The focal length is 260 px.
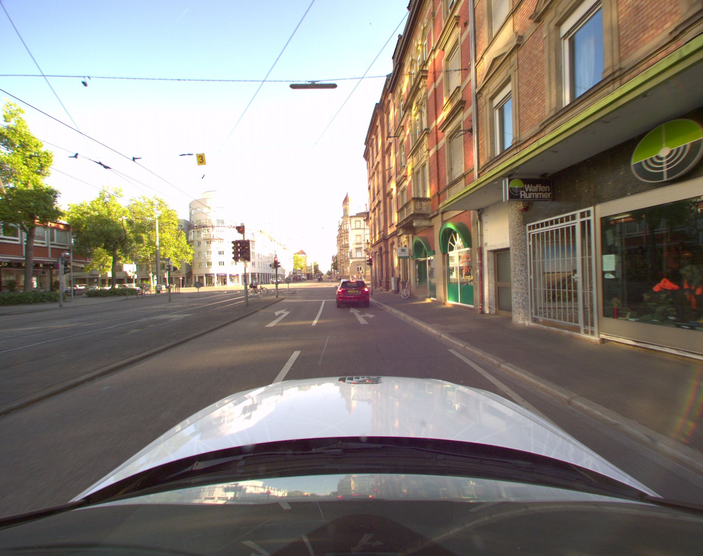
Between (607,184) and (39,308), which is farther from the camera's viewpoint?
(39,308)

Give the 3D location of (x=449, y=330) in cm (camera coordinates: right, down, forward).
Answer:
(241, 138, 682)

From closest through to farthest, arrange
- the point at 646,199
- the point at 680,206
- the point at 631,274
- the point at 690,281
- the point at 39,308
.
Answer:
the point at 646,199, the point at 690,281, the point at 631,274, the point at 680,206, the point at 39,308

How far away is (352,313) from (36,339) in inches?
362

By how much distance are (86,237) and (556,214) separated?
126 feet

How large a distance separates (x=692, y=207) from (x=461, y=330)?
305 inches

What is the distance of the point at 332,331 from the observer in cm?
735

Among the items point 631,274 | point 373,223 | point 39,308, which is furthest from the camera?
point 373,223

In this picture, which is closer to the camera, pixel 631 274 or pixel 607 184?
pixel 607 184

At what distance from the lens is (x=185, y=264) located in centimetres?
7520

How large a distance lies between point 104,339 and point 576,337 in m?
11.0

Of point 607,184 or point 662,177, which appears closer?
point 662,177

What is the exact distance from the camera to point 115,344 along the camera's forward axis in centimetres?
602

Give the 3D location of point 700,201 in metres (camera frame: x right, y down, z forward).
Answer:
(9.76, -2.11, 7.45)

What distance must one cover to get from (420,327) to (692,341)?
5.12 m

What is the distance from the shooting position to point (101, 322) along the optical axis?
384 inches

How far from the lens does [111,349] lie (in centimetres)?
560

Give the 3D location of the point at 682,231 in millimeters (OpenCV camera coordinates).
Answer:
(8621, -1185, 6960)

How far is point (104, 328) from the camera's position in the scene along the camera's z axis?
8444mm

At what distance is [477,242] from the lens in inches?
373

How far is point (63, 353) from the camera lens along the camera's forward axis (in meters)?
5.33

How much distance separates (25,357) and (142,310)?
900cm

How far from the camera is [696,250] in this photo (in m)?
6.75
